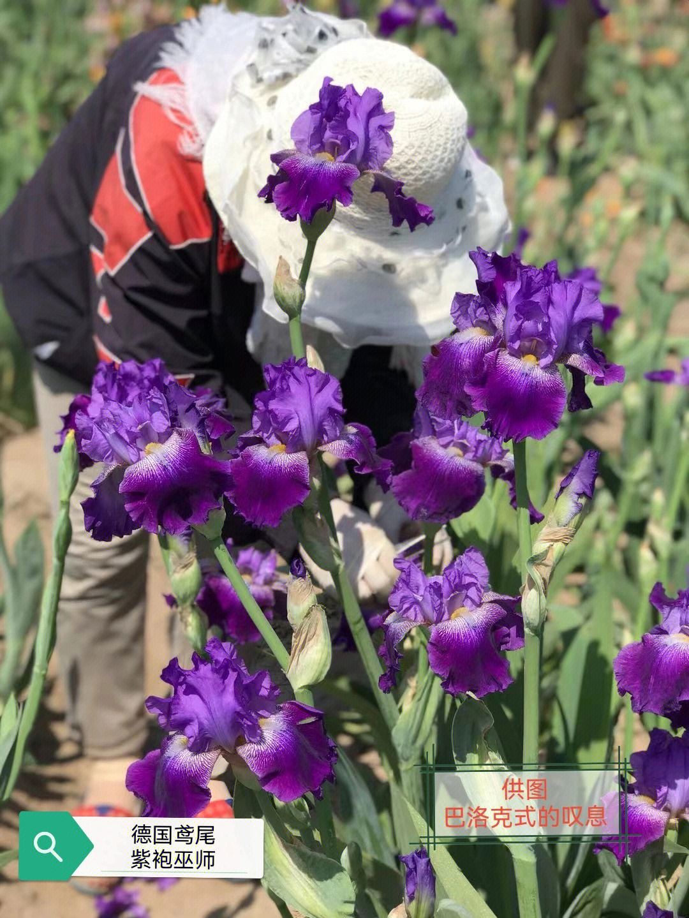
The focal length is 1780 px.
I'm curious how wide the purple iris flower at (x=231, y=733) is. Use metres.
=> 0.14 meters
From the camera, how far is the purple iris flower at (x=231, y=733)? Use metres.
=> 1.27 meters
